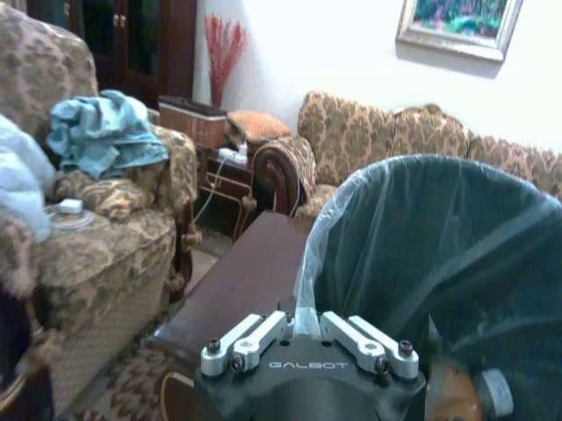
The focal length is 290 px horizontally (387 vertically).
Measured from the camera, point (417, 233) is 10.9 inches away.
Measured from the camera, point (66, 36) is 55.3 inches away.
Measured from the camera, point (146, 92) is 98.6 inches away.
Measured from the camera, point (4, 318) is 27.7 inches away.
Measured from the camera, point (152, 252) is 44.6 inches away.
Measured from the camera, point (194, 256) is 78.4 inches away.
